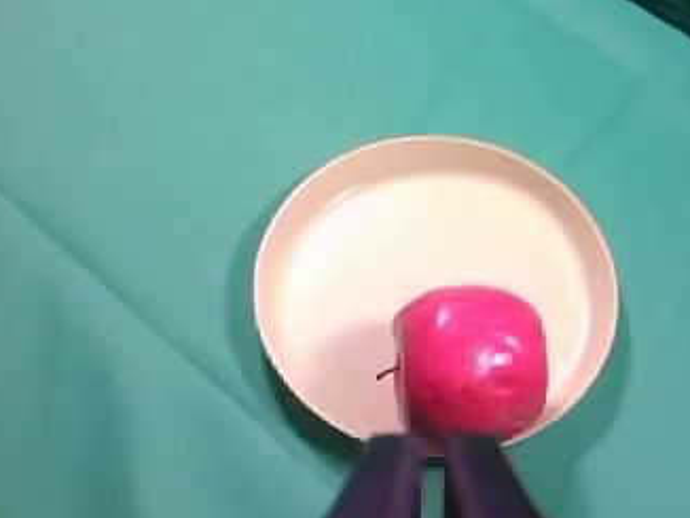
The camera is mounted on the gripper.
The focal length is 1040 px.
Along the camera's viewing axis, the point at (x=102, y=415) is 519 millimeters out.
Measured point to point, the point at (x=360, y=3) and the point at (x=219, y=47) are 94 millimeters apart.
The point at (x=39, y=170) lies at a distance from the point at (x=216, y=70) of about 117 millimeters.
The point at (x=28, y=60) has a depth from the camera of 633 millimeters.
The camera's distance to the point at (x=219, y=47) comes out to 636 millimeters.
The depth at the point at (x=360, y=3) is 654 millimeters.
Going straight from the point at (x=394, y=117) to the point at (x=28, y=60) covers 220 millimeters.
From the look of it, the point at (x=39, y=170) is 593 millimeters from the camera.
